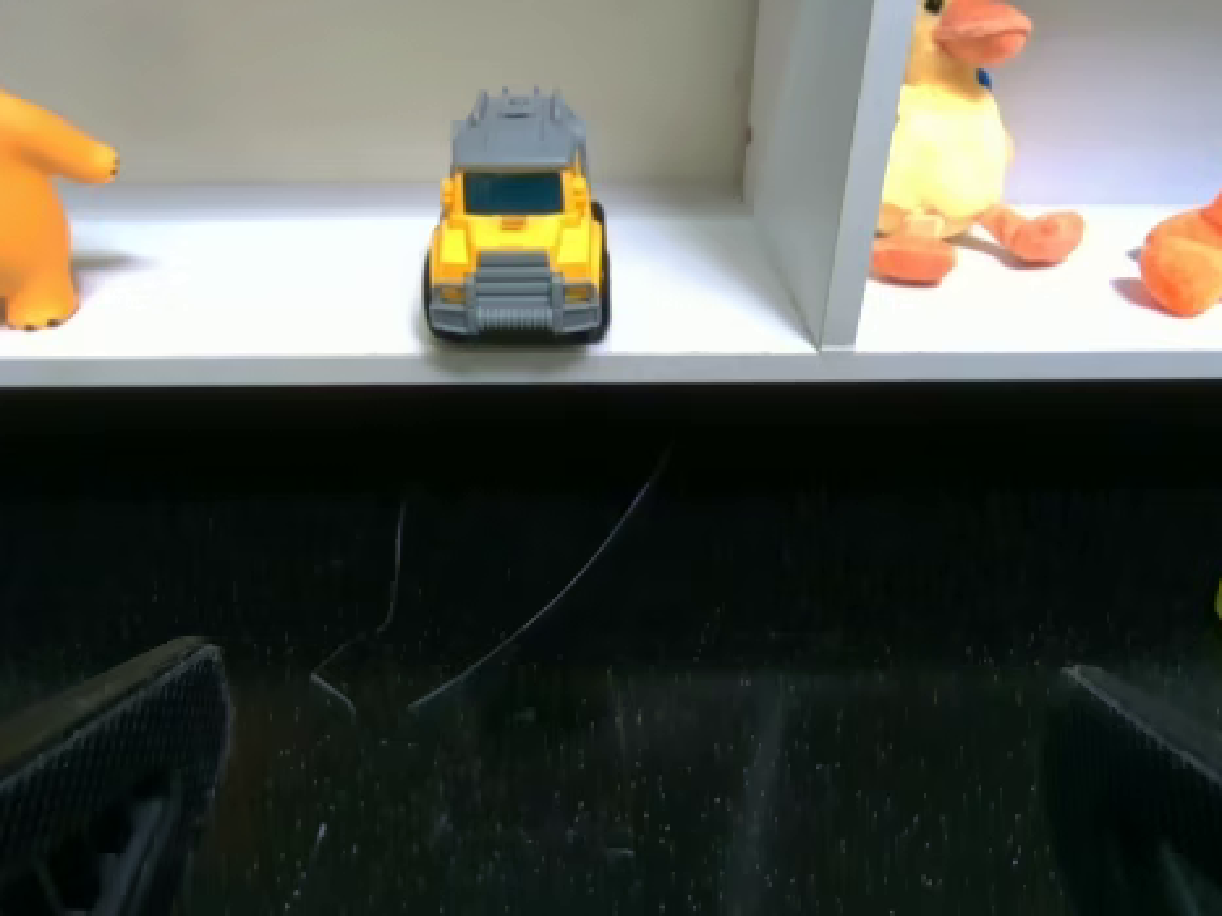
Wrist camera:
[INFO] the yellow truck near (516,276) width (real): 2 in
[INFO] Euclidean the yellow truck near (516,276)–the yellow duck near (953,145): 8 in
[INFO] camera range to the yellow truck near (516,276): 11 in
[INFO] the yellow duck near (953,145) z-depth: 13 in
